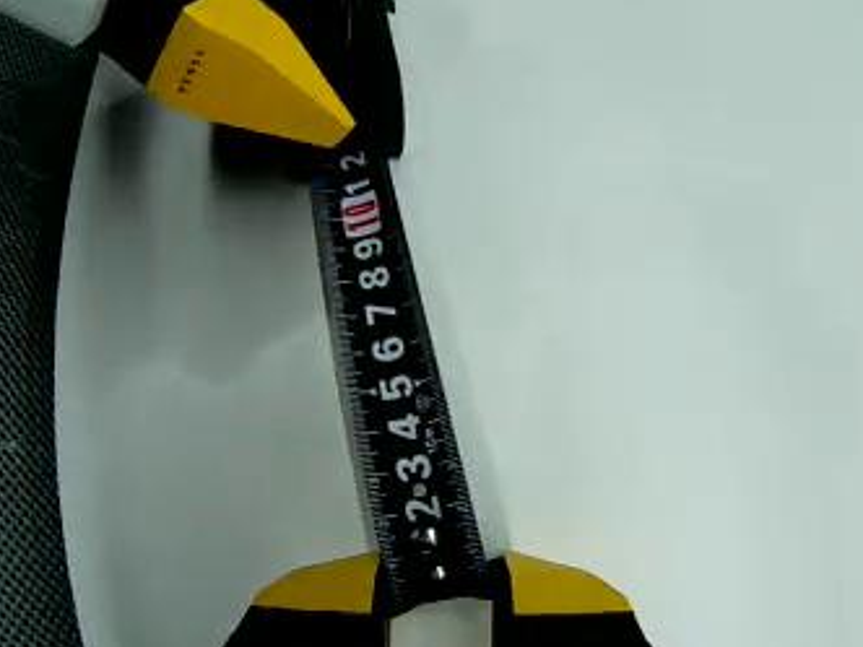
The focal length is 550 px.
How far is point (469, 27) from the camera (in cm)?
18.9
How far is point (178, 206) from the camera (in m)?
0.17
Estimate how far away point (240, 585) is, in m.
0.12
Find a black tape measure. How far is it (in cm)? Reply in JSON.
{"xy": [399, 422], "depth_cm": 11.7}
